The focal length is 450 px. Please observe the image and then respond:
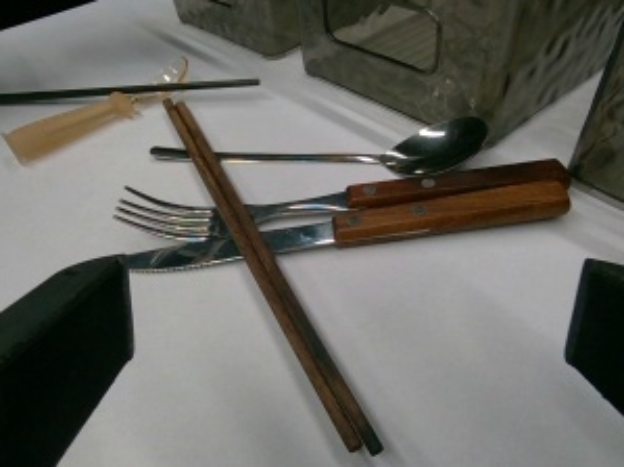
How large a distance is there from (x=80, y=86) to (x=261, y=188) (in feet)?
0.70

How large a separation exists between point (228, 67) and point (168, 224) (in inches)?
6.62

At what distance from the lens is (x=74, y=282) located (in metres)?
0.08

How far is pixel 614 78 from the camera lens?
17.1cm

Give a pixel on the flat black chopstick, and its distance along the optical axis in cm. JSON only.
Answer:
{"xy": [111, 90], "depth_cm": 32.1}

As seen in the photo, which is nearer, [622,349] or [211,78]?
[622,349]

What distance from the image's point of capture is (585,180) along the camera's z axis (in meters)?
0.20

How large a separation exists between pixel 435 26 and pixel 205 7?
22.8 centimetres

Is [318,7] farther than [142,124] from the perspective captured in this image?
No

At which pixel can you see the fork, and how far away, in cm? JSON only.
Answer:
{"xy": [205, 215], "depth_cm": 21.7}

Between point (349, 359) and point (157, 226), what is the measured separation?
0.12m

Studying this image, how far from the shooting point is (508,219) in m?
0.19

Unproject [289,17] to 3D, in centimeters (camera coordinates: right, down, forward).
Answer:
(-1.6, -15.3, 32.2)

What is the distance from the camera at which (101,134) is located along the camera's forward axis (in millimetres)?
289

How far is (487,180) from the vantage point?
19.9 centimetres

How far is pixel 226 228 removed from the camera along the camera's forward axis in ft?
0.68

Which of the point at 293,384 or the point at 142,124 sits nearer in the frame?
the point at 293,384

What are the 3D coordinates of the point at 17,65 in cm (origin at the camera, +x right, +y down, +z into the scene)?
(-26.0, -14.9, 39.3)

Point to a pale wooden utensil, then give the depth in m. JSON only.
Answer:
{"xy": [63, 128], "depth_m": 0.280}

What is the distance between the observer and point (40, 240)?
0.731 feet
